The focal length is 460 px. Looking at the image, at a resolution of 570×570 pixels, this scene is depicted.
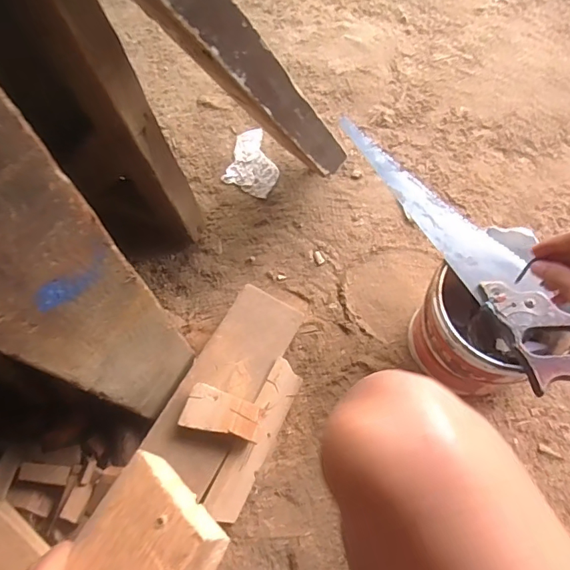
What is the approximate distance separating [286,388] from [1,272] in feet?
1.479

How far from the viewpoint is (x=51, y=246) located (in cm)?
30.8

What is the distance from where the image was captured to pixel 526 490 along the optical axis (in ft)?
0.945

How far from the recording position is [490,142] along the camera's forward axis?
90.7 cm

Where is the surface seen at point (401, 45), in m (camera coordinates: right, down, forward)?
(0.258, -0.531, 1.028)

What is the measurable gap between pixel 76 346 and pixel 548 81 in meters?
1.045

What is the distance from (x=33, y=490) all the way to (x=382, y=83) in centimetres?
95.4

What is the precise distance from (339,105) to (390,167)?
0.336 m

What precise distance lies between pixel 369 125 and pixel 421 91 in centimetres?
13.7

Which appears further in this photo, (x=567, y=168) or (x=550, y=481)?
(x=567, y=168)

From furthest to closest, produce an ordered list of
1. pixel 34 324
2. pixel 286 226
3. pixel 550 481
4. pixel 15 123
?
pixel 286 226
pixel 550 481
pixel 34 324
pixel 15 123

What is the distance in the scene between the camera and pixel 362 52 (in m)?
1.000

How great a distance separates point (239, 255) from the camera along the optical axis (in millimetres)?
839

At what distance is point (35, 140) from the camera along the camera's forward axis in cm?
25.5

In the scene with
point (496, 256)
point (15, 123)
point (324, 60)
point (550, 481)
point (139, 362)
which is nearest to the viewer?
point (15, 123)

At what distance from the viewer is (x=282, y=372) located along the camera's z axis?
66.1 centimetres

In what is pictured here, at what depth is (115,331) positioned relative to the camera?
0.443 metres

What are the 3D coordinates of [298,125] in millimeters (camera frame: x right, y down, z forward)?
(18, -225, 653)

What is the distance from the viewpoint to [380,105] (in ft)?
3.116

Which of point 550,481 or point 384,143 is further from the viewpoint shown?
point 384,143

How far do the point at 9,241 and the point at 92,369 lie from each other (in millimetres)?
192

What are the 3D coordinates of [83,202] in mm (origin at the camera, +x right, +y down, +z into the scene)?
(-137, -56, 315)

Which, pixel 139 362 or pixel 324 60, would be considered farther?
pixel 324 60
